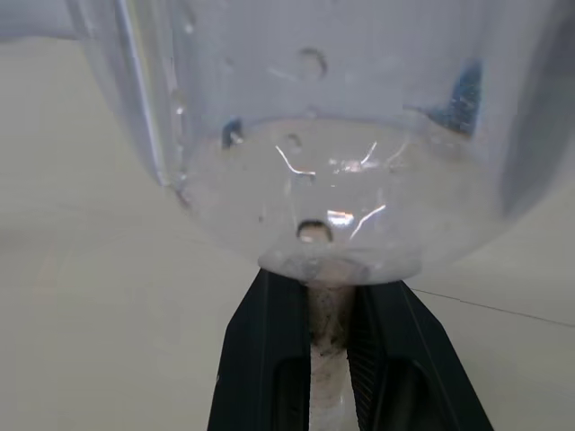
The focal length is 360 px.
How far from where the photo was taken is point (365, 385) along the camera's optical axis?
0.227 ft

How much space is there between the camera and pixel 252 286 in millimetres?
73

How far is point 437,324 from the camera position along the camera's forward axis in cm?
6.9

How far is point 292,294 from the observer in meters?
0.068

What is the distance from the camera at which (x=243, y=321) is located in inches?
2.63

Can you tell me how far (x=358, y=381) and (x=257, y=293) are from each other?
0.094ft

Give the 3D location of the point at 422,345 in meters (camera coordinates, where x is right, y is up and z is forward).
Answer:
(0.025, -0.023, 0.063)

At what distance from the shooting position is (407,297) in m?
0.072

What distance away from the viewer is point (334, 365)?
8.2cm

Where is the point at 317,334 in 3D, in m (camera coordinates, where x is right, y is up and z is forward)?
(0.008, -0.025, 0.075)

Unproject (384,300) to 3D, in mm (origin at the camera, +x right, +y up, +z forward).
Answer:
(20, -16, 69)

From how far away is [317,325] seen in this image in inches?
2.92

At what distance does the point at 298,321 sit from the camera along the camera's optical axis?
65mm
